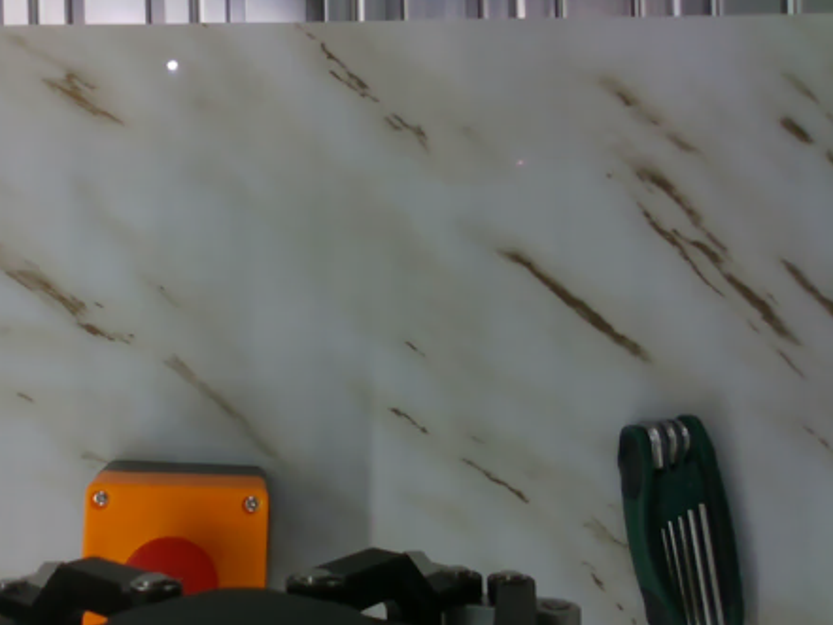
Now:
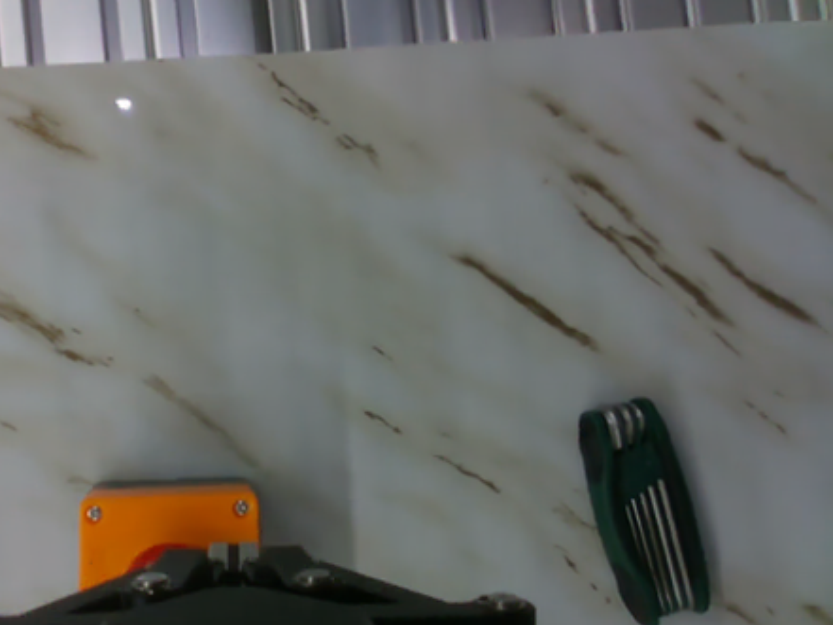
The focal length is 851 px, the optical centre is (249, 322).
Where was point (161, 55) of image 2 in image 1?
[205, 19]
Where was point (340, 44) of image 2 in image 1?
[398, 15]
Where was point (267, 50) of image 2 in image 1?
[318, 18]
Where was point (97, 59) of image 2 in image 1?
[138, 20]
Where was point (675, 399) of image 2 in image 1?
[725, 417]
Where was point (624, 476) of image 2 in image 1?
[662, 498]
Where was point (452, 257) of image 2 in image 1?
[499, 253]
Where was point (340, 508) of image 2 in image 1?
[359, 506]
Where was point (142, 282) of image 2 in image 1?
[170, 259]
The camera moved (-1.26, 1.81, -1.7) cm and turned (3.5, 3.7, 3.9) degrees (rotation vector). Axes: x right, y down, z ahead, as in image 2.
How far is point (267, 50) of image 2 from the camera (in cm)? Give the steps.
Match in image 1: (318, 18)
Lens distortion: small
Corrected for the turn = (318, 18) rotated by (-3.5, -3.7, -3.9) degrees = (243, 74)
Shift in x = 243 − 267 = -24 px
Pixels from centre = 243 − 249 = -6 px
Depth = (focal length × move right − pixels from centre × move ahead) ÷ shift = (851 × (-1.26) − (-6) × (-1.7)) ÷ (-24) = (-1072.26 − 10.2) ÷ (-24) = -1082.46 ÷ (-24) = 45.1 cm
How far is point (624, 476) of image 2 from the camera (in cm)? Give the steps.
Match in image 1: (662, 498)
Lens distortion: small
Corrected for the turn = (662, 498) rotated by (-3.5, -3.7, -3.9) degrees = (614, 521)
Shift in y = 521 − 476 = 45 px
Pixels from centre = 521 − 322 = 199 px
Depth = (focal length × move down − pixels from centre × move ahead) ÷ shift = (851 × 1.81 − 199 × (-1.7)) ÷ 45 = (1540.31 − (-338.3)) ÷ 45 = 1878.61 ÷ 45 = 41.7 cm
